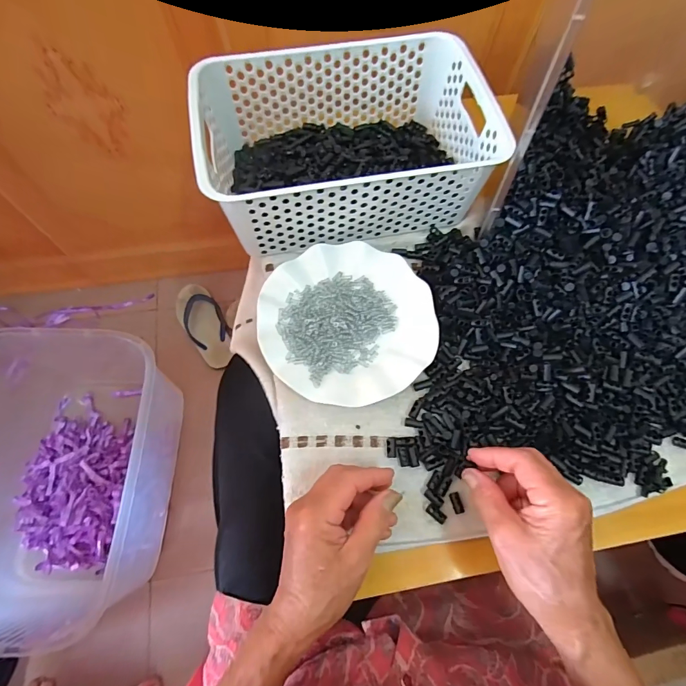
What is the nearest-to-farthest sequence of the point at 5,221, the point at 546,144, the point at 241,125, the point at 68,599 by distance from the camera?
the point at 546,144 < the point at 241,125 < the point at 68,599 < the point at 5,221

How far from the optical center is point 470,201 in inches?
17.27

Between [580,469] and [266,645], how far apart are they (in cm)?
31.2

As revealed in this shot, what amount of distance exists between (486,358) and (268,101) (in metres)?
0.398

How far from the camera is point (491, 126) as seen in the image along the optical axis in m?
0.405

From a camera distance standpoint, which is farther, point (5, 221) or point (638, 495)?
point (5, 221)

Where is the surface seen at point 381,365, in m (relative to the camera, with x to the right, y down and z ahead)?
(0.040, 0.023, 0.403)

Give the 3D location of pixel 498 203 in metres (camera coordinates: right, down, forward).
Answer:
(0.157, -0.141, 0.391)

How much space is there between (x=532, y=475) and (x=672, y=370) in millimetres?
229

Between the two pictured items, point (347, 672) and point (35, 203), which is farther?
point (35, 203)

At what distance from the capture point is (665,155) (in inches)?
16.33

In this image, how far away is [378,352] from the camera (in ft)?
1.350

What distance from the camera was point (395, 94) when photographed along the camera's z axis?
496 millimetres

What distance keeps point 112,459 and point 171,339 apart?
28.7cm

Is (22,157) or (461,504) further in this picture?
(22,157)

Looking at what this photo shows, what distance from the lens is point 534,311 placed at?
412mm

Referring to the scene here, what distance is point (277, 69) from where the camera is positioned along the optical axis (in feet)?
1.455

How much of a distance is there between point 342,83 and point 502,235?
0.271m

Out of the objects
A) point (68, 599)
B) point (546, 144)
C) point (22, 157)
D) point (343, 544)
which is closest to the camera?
point (343, 544)

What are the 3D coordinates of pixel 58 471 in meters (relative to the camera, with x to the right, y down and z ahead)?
(-0.578, 0.261, 0.787)

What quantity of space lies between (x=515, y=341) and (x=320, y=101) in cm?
37.4

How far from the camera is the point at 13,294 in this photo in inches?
36.96

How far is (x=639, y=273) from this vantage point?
400mm
